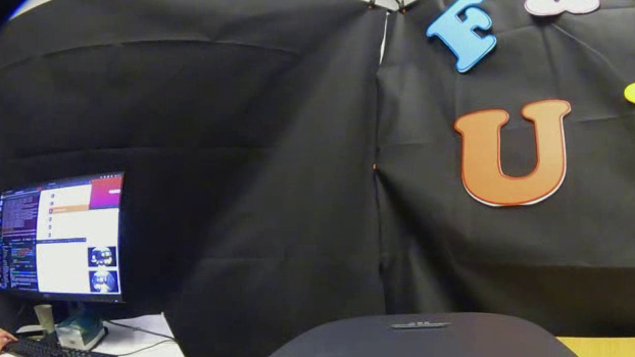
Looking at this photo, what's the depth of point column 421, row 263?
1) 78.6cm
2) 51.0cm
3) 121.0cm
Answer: 1) 78.6cm
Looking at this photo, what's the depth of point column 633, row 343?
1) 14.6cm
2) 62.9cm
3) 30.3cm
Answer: 3) 30.3cm
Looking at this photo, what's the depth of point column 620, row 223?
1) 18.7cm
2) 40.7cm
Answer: 2) 40.7cm
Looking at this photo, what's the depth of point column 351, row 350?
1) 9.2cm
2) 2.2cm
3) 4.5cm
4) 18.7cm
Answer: 4) 18.7cm
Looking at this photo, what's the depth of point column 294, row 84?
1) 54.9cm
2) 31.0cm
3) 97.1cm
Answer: 3) 97.1cm
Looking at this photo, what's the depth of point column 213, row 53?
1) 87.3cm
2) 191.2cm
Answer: 1) 87.3cm
